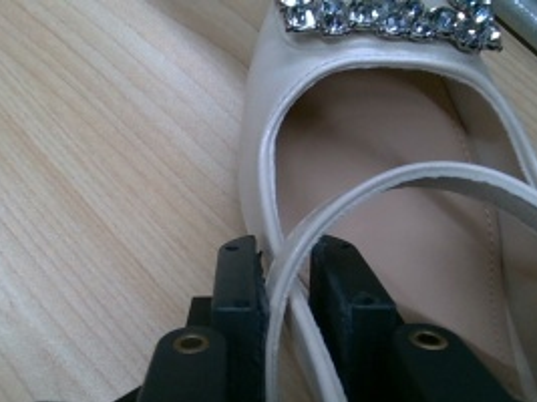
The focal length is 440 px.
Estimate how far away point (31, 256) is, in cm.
13.3
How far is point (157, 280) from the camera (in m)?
0.13
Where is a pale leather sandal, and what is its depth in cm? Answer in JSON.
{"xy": [369, 105], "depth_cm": 14.6}
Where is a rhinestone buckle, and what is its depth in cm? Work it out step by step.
Location: (461, 25)
Edges: (286, 26), (497, 26)
Apparent span = 497 - 286 = 211 px
Actual span ≈ 4.3 cm
Depth = focal length * actual span / apparent span = 440 * 4.3 / 211 = 9.0 cm
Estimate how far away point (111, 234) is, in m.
0.14
